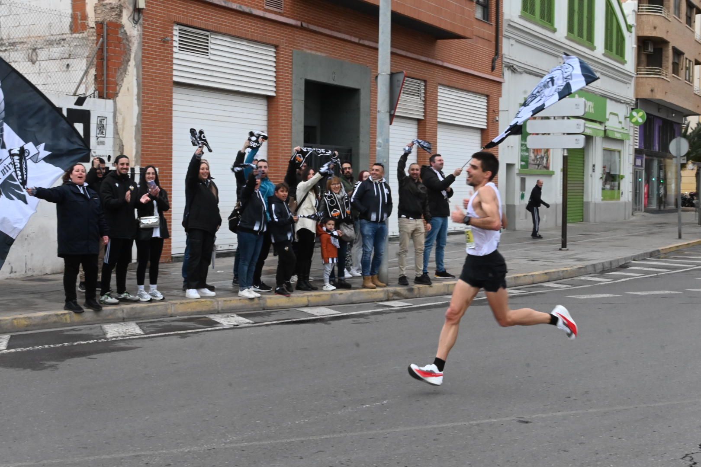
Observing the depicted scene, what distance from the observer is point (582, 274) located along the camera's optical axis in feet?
52.3

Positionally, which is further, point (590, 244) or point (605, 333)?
point (590, 244)

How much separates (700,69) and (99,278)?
173ft

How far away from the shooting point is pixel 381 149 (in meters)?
12.7

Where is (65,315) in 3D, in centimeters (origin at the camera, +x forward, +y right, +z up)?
(923, -309, -88)

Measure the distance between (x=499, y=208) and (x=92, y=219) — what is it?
15.9 feet

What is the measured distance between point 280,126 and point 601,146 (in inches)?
833

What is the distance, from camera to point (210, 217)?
1064 cm

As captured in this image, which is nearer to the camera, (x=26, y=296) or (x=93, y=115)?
(x=26, y=296)

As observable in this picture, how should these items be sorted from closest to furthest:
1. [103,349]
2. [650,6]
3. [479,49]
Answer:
[103,349]
[479,49]
[650,6]

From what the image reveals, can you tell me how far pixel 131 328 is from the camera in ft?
29.6

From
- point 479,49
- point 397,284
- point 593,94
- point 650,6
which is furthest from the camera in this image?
point 650,6

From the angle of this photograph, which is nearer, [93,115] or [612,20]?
[93,115]

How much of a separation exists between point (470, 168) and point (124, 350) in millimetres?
3576

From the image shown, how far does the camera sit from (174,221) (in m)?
15.3

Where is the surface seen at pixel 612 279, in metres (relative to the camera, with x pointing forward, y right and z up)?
(14.88, 4.57, -0.81)

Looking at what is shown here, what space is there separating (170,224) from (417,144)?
5209 millimetres

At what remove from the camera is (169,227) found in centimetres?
1522

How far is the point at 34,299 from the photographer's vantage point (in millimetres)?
10531

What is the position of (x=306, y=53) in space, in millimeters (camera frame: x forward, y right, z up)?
(18188, -948, 3841)

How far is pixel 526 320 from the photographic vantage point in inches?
268

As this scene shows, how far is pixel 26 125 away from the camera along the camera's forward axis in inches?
361

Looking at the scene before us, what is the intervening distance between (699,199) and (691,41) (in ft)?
51.5
